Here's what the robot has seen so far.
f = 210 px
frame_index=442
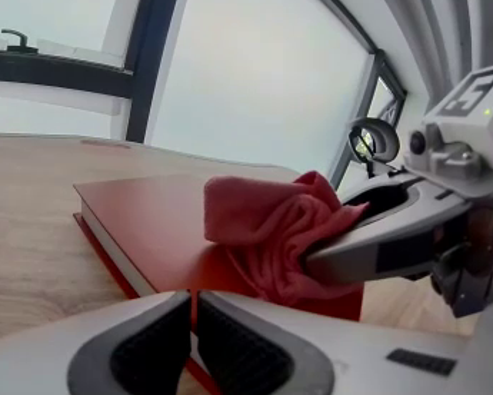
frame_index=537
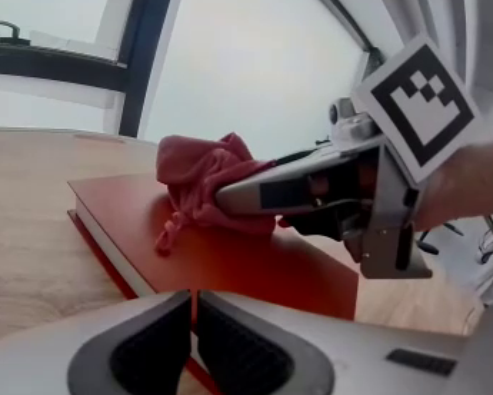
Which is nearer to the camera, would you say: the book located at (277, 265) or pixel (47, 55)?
The book located at (277, 265).

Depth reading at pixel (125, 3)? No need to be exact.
52 cm.

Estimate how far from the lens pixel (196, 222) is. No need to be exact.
18 cm.

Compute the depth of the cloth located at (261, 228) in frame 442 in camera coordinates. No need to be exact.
14 cm.

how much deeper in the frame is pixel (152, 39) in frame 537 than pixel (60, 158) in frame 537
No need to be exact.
34 cm.

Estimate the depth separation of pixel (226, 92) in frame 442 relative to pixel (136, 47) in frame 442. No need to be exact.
38 cm.

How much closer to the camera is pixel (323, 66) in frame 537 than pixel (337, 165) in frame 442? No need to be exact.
52 cm.

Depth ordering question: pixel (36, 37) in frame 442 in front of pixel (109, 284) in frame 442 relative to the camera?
No.

